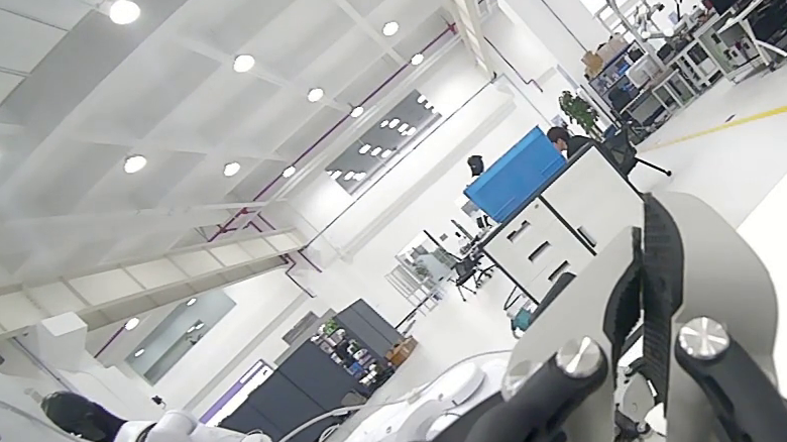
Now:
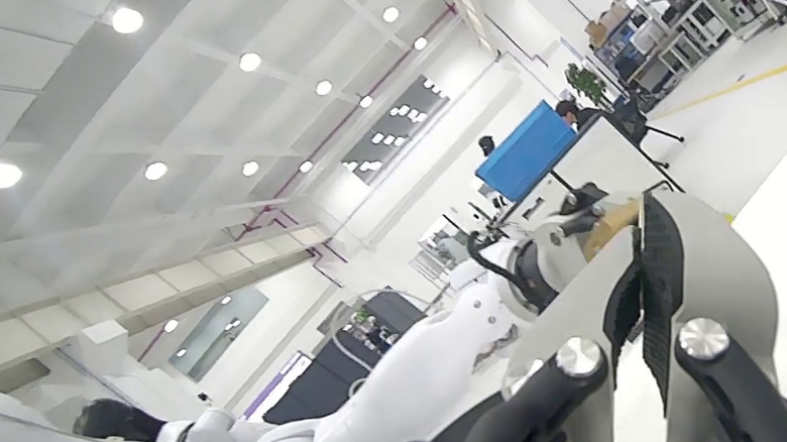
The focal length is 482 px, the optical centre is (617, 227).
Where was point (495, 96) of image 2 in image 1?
[488, 116]
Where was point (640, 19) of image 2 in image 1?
[636, 54]
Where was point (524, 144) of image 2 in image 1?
[514, 167]
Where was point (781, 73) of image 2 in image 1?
[768, 117]
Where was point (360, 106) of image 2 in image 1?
[351, 116]
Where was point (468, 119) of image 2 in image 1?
[458, 137]
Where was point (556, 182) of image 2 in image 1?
[543, 206]
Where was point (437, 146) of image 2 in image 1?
[424, 162]
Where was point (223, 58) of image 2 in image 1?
[217, 57]
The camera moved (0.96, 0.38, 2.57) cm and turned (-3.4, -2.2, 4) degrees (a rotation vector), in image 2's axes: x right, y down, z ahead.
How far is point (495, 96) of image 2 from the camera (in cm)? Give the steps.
Match in image 1: (488, 116)
Lens distortion: small
Without the rotation = (488, 116) rotated by (3.4, 2.2, -4) degrees = (497, 95)
Disparity in x = 497 - 495 = 2 px, too small to triangulate
Estimated depth ≈ 651.4 cm
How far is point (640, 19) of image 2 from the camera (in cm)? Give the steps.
Match in image 1: (636, 54)
Lens distortion: small
Without the rotation = (636, 54) rotated by (3.4, 2.2, -4) degrees = (642, 19)
Disparity in x = 642 - 640 = 2 px, too small to triangulate
Estimated depth ≈ 649.1 cm
